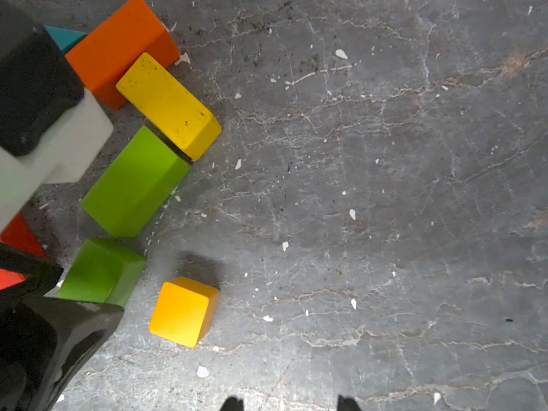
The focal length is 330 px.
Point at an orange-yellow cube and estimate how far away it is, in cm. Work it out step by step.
Location: (188, 301)
Edges: (157, 302), (211, 320)
Apparent size = √((211 - 157)² + (320 - 302)²) = 57 px
Real size ≈ 3.3 cm
Distance from the camera = focal length · real size / apparent size = 330 · 3.3 / 57 = 19.1 cm
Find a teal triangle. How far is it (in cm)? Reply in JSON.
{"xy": [76, 36], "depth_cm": 20.5}
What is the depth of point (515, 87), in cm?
23.0
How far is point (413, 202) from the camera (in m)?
0.228
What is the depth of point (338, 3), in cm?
23.4
